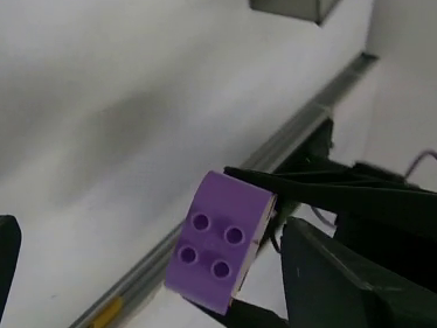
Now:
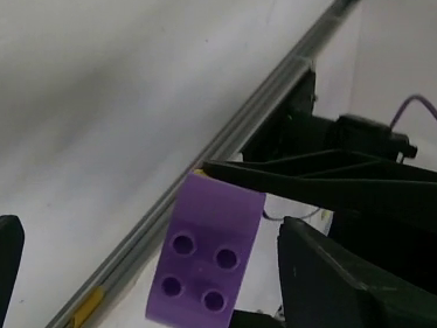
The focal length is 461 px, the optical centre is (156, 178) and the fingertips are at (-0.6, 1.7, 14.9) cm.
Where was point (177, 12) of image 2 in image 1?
[216, 49]
